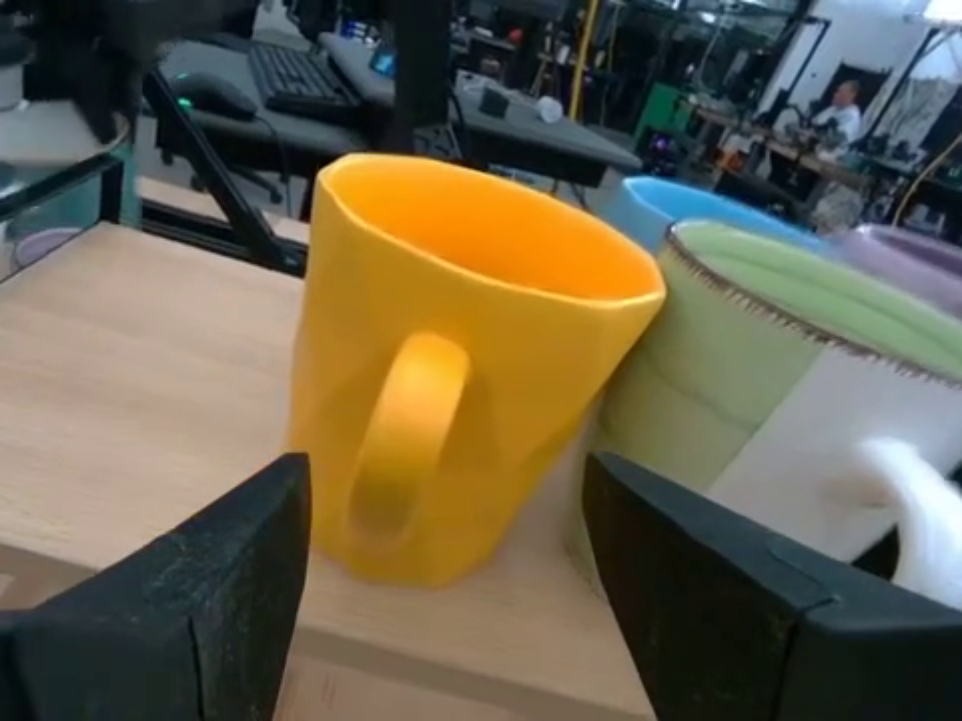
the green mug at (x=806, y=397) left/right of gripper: Right
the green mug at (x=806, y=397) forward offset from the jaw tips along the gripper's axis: 3.0 cm
